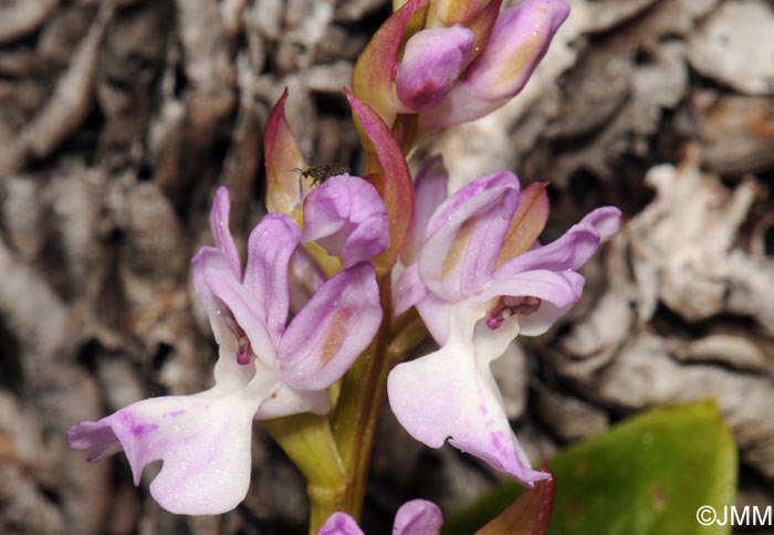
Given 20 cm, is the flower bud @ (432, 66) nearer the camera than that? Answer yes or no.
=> yes
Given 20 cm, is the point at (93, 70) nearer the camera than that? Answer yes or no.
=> yes
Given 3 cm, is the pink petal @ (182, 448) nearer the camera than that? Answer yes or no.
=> no
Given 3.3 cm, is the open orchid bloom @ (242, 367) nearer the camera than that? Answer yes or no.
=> no
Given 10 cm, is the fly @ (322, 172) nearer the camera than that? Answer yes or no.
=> yes
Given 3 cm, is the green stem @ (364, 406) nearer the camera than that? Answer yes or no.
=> no
